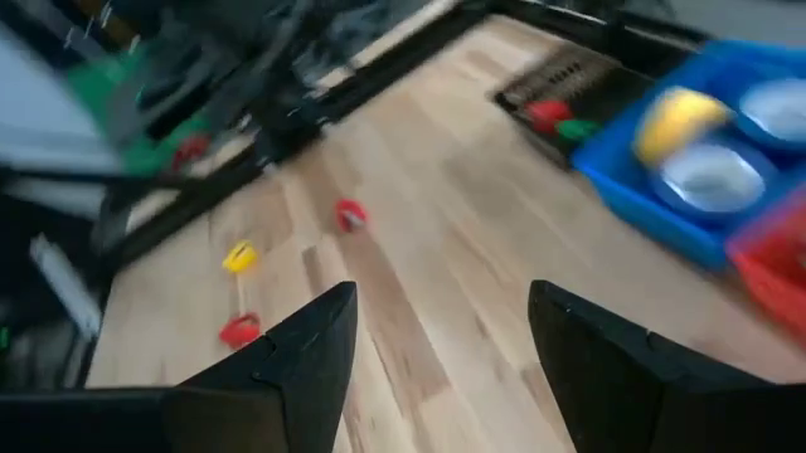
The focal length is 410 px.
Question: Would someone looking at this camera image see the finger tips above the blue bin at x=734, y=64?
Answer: No.

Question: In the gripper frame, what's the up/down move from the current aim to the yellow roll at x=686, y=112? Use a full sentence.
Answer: The gripper's vertical error to the yellow roll at x=686, y=112, expressed in its own frame, is 3.3 cm up.

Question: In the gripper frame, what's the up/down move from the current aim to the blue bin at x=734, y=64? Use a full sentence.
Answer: The gripper's vertical error to the blue bin at x=734, y=64, expressed in its own frame, is 6.5 cm up.

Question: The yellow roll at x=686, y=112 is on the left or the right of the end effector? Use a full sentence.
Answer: Relative to my fingers, the yellow roll at x=686, y=112 is on my right.

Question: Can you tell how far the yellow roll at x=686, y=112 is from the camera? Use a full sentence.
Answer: From where the picture was taken, the yellow roll at x=686, y=112 is about 27.6 cm away.

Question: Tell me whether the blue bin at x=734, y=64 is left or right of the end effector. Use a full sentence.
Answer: Compared with the jaws, the blue bin at x=734, y=64 is off to the right.

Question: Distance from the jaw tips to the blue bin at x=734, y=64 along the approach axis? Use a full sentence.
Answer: The gripper's remaining advance to be level with the blue bin at x=734, y=64 is 23.0 cm.

